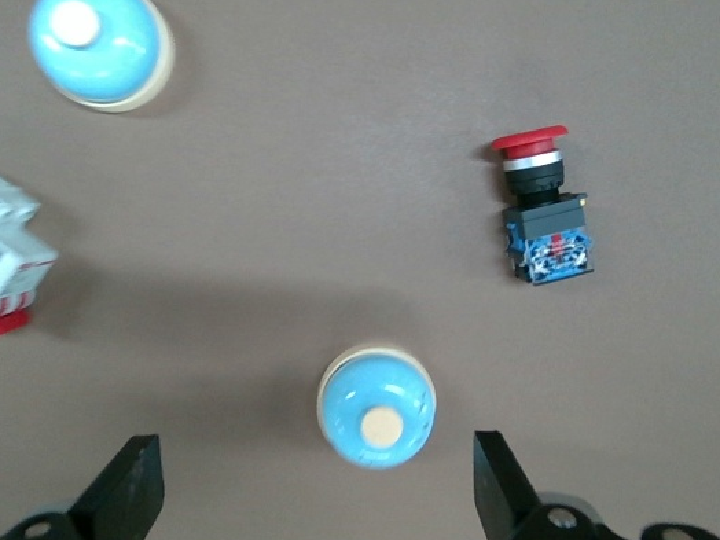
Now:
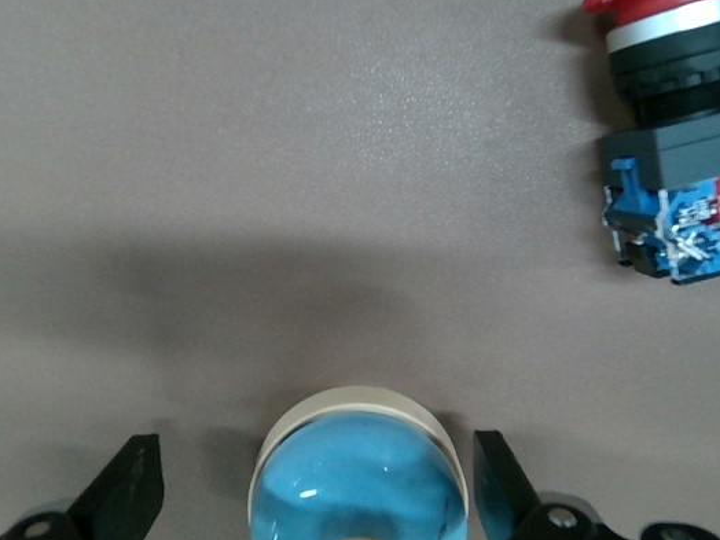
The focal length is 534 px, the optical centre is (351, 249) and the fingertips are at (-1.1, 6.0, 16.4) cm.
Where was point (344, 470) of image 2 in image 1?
[370, 381]
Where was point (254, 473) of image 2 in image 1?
[322, 386]
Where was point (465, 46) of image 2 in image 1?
[434, 161]
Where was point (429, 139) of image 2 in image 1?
[414, 210]
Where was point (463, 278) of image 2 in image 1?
[432, 283]
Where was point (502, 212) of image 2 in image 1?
[453, 248]
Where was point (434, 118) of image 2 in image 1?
[417, 199]
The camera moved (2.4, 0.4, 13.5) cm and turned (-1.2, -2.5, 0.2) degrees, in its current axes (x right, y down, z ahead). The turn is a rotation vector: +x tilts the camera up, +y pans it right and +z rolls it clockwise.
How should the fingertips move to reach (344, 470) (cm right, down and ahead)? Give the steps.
Match in image 1: (370, 381)
Lens distortion: small
Corrected for the turn = (370, 381) rotated by (1.2, 2.5, -0.2) degrees = (394, 369)
Parallax in y = 369 - 470 = -101 px
Pixels from centre = 369 - 249 = 120 px
Depth = (focal length * move down - pixels from centre * move ahead) / parallax = (534 * 0.4 - 120 * 13.5) / (-101) = (213.6 - 1620) / (-101) = -1406.4 / (-101) = 13.9 cm
Right of the camera = (x - centre x) * depth / focal length = (344 - 351) * 13.9 / 534 = -0.2 cm
Down from the camera = (y - centre y) * depth / focal length = (470 - 249) * 13.9 / 534 = 5.8 cm
From the fingertips = (right, down, depth) - fingertips = (-0.2, 5.8, 13.9) - (-1.1, 6.0, 16.4) = (0.9, -0.2, -2.5) cm
Is that point where the fingertips would close? yes
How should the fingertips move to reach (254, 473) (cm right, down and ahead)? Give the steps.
Match in image 1: (322, 386)
Lens distortion: small
Corrected for the turn = (322, 386) rotated by (1.2, 2.5, -0.2) degrees = (346, 374)
Parallax in y = 374 - 473 = -99 px
Pixels from centre = 374 - 249 = 125 px
Depth = (focal length * move down - pixels from centre * move ahead) / parallax = (534 * 0.4 - 125 * 13.5) / (-99) = (213.6 - 1687.5) / (-99) = -1473.9 / (-99) = 14.9 cm
Right of the camera = (x - centre x) * depth / focal length = (254 - 351) * 14.9 / 534 = -2.7 cm
Down from the camera = (y - centre y) * depth / focal length = (473 - 249) * 14.9 / 534 = 6.3 cm
From the fingertips = (right, down, depth) - fingertips = (-2.7, 6.3, 14.9) - (-1.1, 6.0, 16.4) = (-1.6, 0.3, -1.5) cm
Is that point where the fingertips would close? yes
